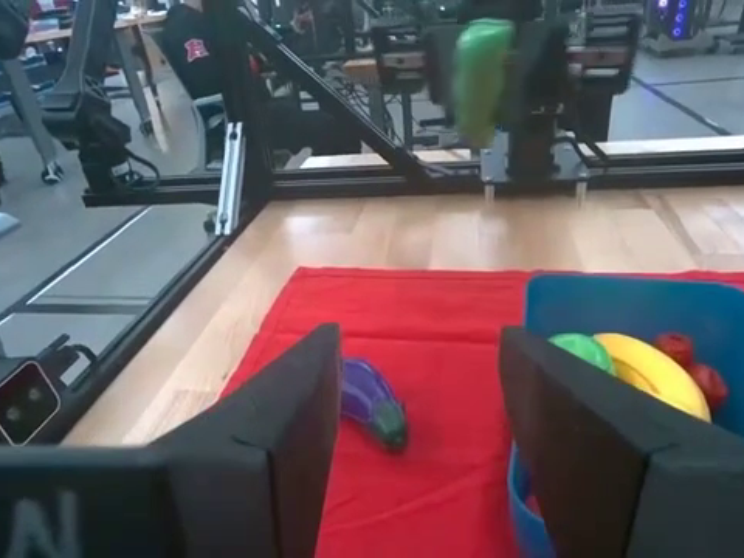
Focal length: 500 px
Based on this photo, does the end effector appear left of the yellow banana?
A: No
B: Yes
B: Yes
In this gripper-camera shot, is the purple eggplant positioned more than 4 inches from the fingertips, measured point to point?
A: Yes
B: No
A: Yes
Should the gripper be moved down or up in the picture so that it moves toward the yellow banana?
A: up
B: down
B: down
